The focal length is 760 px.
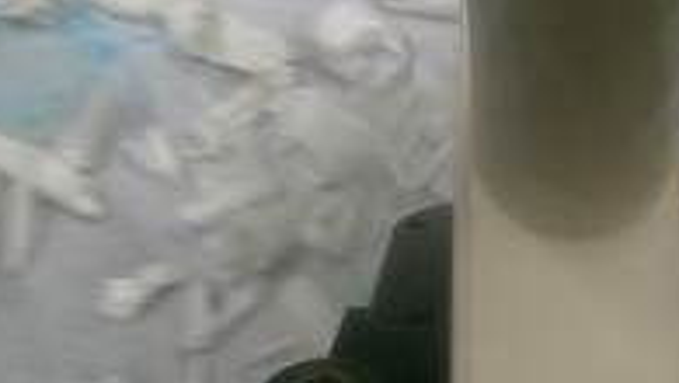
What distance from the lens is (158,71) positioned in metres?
0.197

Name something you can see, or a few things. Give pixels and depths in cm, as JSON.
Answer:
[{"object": "scraps", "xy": [228, 127], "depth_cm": 18.8}]

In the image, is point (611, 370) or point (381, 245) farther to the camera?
point (381, 245)

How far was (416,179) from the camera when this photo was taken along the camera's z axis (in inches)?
7.15

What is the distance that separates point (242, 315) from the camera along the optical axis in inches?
6.37

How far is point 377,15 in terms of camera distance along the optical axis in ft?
0.693

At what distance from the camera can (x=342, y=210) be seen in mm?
176

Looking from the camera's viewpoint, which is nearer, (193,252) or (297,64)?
(193,252)

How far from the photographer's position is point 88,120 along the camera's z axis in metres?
0.188

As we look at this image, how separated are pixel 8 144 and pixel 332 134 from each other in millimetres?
70

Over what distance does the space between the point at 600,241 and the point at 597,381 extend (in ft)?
0.059

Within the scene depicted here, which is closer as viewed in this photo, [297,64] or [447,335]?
[447,335]

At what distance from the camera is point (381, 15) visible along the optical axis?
8.32 inches

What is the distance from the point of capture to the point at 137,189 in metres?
0.177

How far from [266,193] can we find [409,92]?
0.152ft

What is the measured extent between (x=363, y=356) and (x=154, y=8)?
0.493 ft

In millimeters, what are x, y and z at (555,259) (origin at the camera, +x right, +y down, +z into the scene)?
(25, 8, 83)

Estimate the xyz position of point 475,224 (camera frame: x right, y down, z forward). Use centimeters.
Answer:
(1.6, 0.4, 8.8)
